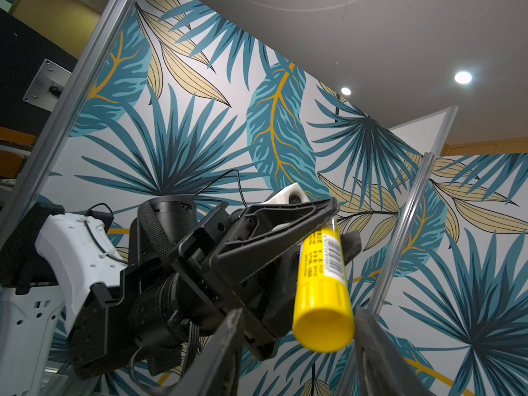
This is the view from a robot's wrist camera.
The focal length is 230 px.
Ignore everything else; how wide is the yellow glue stick?

Roughly 0.023 m.

